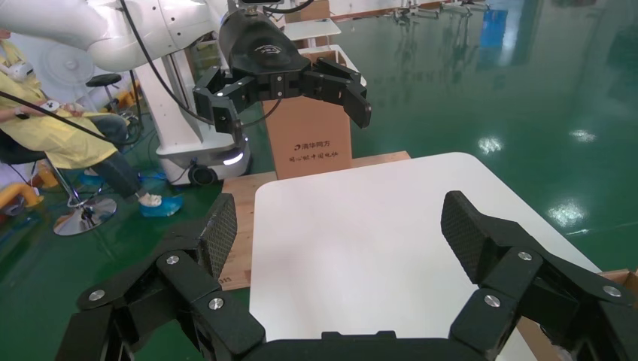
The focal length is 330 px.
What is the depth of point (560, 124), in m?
1.967
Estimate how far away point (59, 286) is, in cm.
145.9
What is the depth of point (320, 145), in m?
1.329
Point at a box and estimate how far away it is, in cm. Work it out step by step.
Pixel: (308, 123)
Edge pixels: (270, 141), (350, 128)
Span in pixels = sqrt((350 - 270)^2 + (141 - 128)^2) = 81 px
True span: about 31.7 cm
Depth = focal length * true span / span in pixels = 330 * 31.7 / 81 = 129.1 cm
